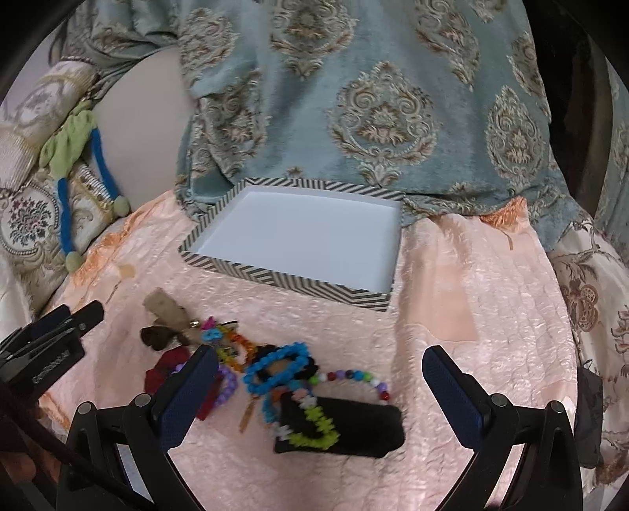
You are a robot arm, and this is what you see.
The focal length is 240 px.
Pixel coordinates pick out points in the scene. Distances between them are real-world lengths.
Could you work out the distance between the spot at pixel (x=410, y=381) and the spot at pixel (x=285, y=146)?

approx. 45.1 cm

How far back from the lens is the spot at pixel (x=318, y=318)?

approx. 28.2 cm

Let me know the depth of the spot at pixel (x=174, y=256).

approx. 37.2 cm

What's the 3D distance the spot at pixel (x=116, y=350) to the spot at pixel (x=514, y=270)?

approx. 61.6 cm

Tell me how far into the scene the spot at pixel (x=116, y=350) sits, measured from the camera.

approx. 24.2 cm

